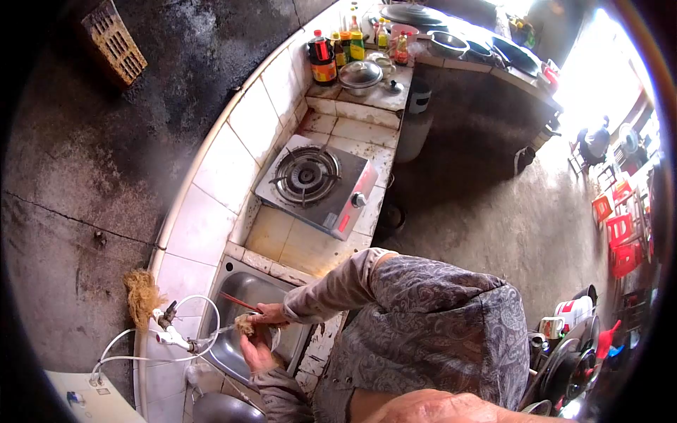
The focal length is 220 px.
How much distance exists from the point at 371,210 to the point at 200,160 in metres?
0.594

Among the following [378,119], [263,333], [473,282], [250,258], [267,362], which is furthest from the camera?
[378,119]

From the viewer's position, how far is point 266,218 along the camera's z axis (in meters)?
0.834

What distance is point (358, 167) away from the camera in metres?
0.762

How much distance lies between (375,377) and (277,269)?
20.07 inches

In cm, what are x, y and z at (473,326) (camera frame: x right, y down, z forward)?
(11.1, 9.6, 13.0)

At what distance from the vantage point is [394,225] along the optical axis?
4.418 feet

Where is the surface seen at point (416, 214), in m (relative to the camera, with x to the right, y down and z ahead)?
(0.533, 0.046, 1.374)

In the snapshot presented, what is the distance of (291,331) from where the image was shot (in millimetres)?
656

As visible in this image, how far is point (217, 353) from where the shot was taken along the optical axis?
1.839 feet

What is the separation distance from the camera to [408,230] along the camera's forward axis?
53.85 inches

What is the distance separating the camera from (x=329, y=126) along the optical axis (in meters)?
0.973

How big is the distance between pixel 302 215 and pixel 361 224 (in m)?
0.219

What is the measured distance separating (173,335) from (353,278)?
0.391 m

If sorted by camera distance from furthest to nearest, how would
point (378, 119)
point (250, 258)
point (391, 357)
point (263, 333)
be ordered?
point (378, 119), point (250, 258), point (263, 333), point (391, 357)

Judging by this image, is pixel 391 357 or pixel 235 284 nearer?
pixel 391 357

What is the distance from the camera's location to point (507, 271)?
3.953 feet

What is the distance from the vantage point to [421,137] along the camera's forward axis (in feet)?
4.303

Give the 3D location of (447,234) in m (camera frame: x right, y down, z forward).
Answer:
(0.784, 0.185, 1.372)

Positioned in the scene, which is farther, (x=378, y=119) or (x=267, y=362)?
(x=378, y=119)

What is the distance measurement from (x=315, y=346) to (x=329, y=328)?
0.241 feet

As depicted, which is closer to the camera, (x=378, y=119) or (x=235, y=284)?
(x=235, y=284)

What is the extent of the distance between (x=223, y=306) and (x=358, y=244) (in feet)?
1.934
